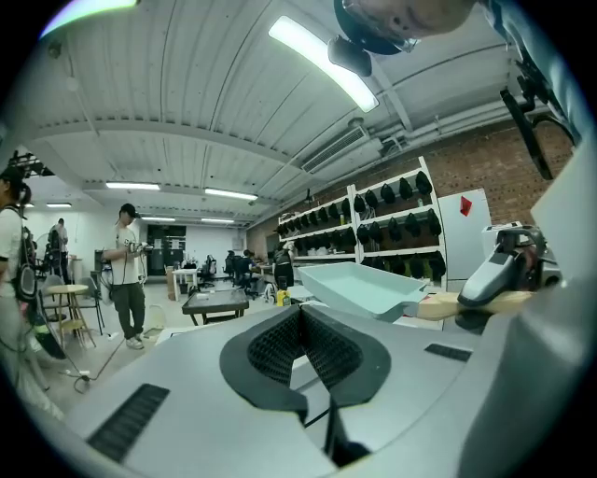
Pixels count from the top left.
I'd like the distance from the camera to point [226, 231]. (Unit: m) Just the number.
5.524
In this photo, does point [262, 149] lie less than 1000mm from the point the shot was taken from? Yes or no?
no
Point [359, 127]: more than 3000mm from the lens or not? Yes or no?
no
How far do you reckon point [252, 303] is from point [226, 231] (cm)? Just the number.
356.4
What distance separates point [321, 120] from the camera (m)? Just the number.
1.782
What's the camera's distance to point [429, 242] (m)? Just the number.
1.554
